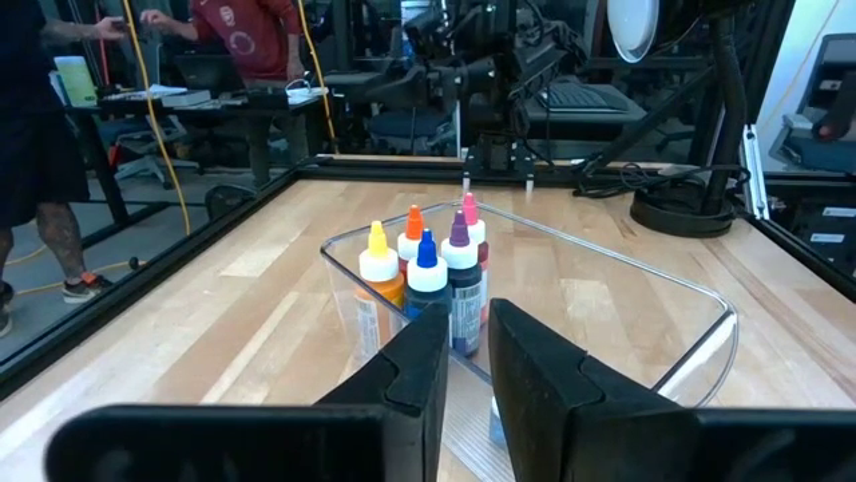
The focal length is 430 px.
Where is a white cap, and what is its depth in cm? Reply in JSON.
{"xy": [425, 279], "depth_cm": 28.9}
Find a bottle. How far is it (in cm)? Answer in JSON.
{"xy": [459, 249], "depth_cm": 28.7}
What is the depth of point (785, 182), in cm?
64.1
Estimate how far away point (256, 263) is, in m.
0.503
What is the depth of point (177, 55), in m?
2.247
